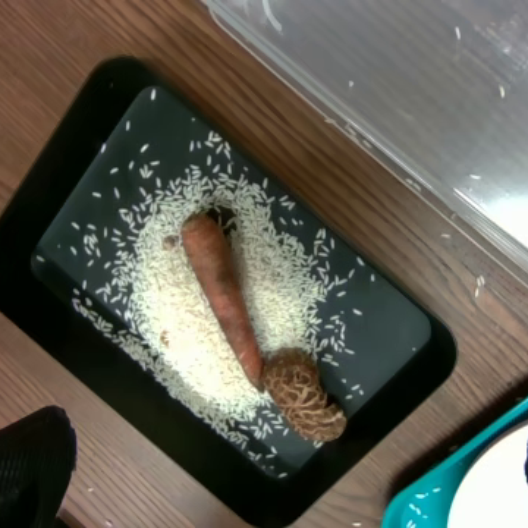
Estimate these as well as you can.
Could you work out the full three-part move from my fingertips to the black tray at (x=269, y=474) in centimetres?

2.4 cm left, then 21.7 cm down, then 17.4 cm forward

How deep is the carrot stick at (x=204, y=241) relative to the fingertips, in the gripper's pointing direction in centimetres?

20.2 cm

For alignment with the carrot stick at (x=204, y=241), would you move the gripper left or right?

left

